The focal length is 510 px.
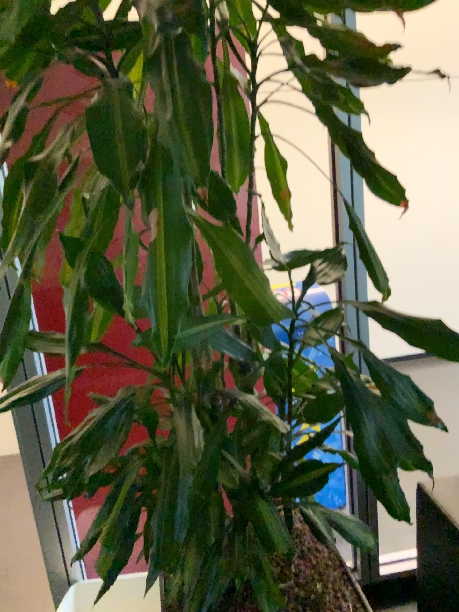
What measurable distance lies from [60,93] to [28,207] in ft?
2.90

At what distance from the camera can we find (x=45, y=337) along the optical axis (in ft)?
2.69

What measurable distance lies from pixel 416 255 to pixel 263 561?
358 cm

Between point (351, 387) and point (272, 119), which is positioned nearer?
point (351, 387)

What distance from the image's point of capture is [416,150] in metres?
3.89

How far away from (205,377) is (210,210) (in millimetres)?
289

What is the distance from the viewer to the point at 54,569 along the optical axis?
187 cm

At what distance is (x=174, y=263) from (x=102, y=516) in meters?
0.53

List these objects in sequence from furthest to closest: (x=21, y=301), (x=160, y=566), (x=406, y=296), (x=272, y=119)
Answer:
(x=406, y=296)
(x=272, y=119)
(x=160, y=566)
(x=21, y=301)

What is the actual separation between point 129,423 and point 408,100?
3.72 m

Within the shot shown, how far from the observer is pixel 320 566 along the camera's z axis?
40.8 inches

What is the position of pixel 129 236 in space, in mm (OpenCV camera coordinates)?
(-148, -93, 763)

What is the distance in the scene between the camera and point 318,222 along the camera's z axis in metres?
3.96

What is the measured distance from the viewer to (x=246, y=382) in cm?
107

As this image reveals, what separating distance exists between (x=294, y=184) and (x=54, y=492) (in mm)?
3378

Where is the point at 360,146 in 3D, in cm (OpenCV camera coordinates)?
(26, -31, 102)

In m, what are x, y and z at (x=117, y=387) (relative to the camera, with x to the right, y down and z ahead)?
(-0.28, 0.22, 1.28)

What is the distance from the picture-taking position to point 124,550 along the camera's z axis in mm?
810

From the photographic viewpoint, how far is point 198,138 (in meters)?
0.54

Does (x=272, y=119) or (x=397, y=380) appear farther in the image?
(x=272, y=119)

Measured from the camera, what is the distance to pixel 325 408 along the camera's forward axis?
0.98m

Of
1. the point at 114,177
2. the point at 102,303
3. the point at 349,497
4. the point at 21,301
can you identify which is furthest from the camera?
the point at 349,497

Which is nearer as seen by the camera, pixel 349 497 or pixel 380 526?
pixel 349 497
